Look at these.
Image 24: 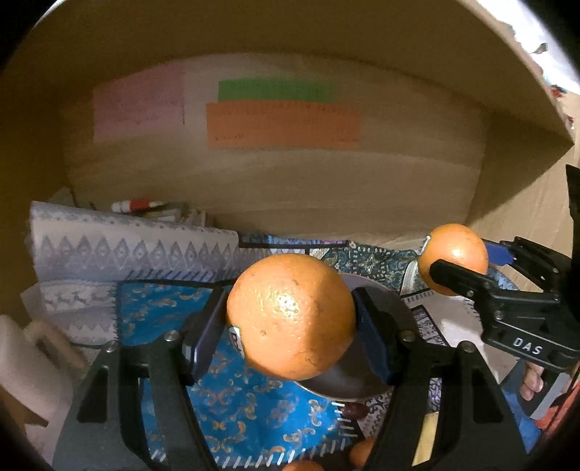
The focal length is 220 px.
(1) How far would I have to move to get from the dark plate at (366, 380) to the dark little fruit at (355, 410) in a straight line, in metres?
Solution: Around 0.040 metres.
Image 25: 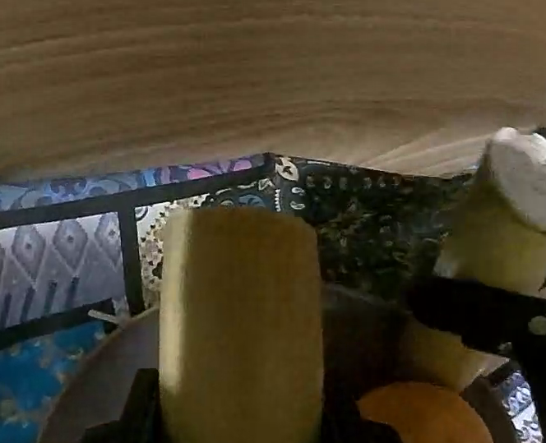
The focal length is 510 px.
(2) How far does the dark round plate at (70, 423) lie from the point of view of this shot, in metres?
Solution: Around 0.160 metres.
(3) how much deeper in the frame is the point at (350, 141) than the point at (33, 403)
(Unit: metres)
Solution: Around 0.085 metres.
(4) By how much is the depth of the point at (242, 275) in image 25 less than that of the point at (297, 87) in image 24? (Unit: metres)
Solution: 0.124 metres.
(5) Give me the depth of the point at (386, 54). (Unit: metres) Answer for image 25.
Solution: Around 0.232 metres.
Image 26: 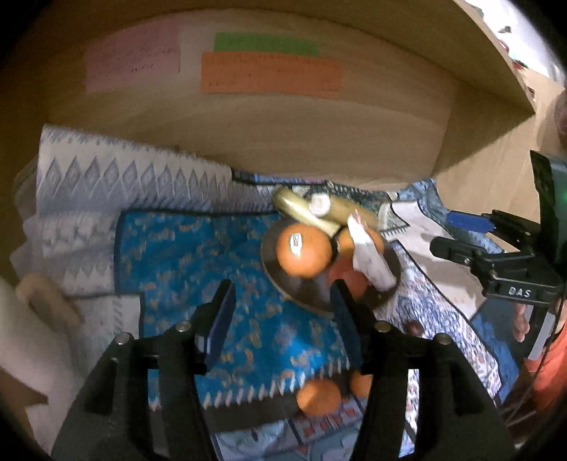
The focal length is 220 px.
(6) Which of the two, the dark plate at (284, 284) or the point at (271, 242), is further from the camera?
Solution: The point at (271, 242).
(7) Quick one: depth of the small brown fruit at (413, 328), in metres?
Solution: Around 0.202 metres.
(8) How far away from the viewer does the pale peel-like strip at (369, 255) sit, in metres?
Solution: Around 0.208 metres.
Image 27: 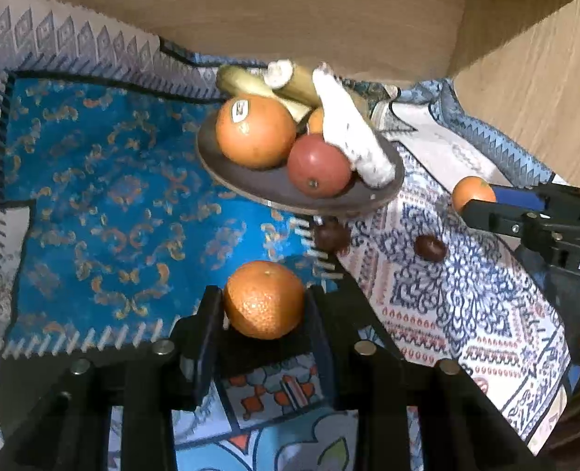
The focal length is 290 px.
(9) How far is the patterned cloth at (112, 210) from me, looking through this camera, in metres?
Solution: Around 0.182 metres.
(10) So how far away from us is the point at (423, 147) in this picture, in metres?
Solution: Around 0.324 metres.
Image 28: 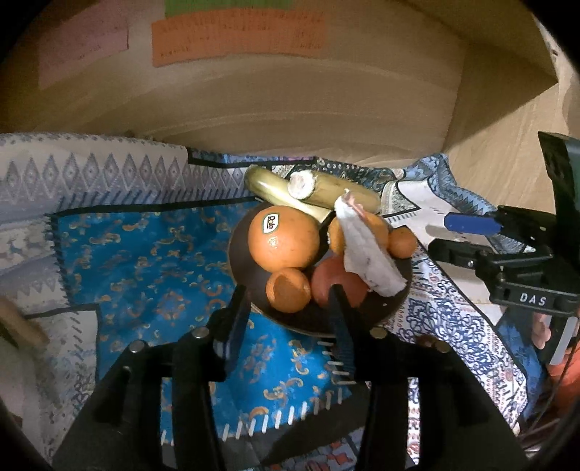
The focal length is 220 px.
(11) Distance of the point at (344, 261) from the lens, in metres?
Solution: Around 0.161 metres.
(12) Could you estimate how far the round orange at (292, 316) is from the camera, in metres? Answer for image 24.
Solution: Around 0.081 metres.
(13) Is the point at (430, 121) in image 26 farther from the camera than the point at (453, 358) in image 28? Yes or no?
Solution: Yes.
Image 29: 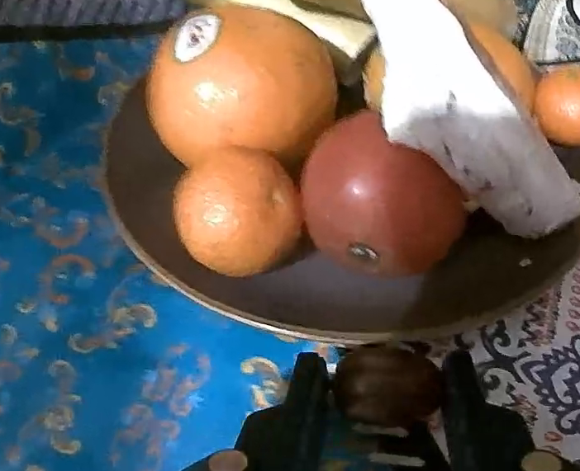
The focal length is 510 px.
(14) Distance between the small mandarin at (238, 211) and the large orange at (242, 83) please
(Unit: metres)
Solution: Around 0.040 metres.
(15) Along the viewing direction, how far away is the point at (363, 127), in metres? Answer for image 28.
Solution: Around 0.306 metres.
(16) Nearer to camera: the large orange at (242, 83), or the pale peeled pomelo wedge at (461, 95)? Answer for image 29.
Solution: The pale peeled pomelo wedge.
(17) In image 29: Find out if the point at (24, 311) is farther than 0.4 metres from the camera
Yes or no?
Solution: No.
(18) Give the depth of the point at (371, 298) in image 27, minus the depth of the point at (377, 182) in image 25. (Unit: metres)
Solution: -0.080 metres.
